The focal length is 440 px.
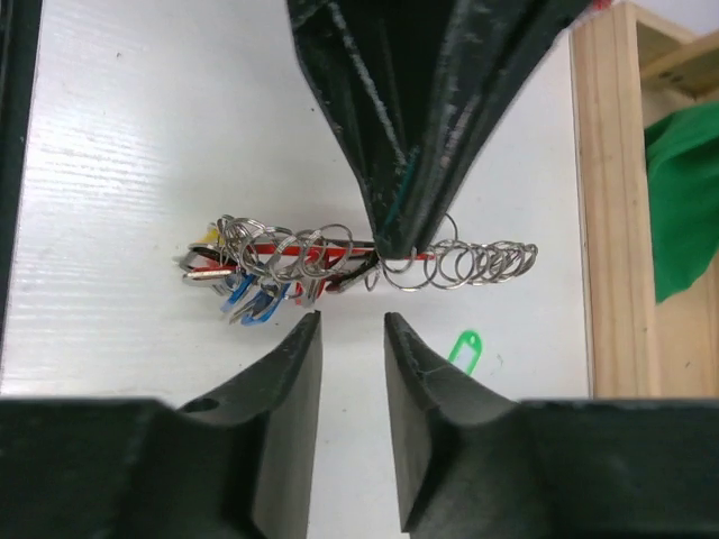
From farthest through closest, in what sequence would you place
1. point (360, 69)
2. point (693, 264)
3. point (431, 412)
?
1. point (693, 264)
2. point (360, 69)
3. point (431, 412)

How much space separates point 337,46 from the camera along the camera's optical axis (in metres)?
0.133

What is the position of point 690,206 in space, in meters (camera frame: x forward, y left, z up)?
(0.429, -0.328, 0.064)

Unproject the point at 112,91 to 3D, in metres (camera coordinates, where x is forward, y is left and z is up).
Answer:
(0.216, 0.123, 0.089)

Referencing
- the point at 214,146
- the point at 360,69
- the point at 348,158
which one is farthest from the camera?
the point at 214,146

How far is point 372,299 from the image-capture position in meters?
0.283

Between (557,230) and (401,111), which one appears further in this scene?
(557,230)

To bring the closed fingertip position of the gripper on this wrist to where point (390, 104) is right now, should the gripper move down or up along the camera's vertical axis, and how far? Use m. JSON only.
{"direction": "up", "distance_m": 0.064}

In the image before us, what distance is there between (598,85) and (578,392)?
0.876 ft

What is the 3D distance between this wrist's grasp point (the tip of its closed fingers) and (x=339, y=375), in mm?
128

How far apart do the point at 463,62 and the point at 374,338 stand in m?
0.205

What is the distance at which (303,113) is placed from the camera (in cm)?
26.6

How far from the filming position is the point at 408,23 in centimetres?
11.2

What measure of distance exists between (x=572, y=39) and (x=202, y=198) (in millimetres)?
368

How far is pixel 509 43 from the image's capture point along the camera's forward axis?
0.339 feet

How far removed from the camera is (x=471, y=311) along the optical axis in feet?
1.061

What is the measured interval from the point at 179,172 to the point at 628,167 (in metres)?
0.341

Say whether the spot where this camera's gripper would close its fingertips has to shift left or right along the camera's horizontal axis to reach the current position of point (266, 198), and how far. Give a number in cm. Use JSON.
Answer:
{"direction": "left", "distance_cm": 5.1}

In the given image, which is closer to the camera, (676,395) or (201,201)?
(201,201)

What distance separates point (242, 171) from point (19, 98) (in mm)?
104

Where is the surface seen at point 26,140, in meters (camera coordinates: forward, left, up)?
(0.198, 0.152, 0.059)

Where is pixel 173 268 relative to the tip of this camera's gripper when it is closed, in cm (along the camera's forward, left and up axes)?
(7.6, 9.4, 1.8)

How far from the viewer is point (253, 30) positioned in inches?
9.98

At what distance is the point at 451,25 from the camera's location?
0.091 metres

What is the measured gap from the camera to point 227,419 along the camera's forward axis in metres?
0.066

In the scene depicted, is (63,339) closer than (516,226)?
Yes
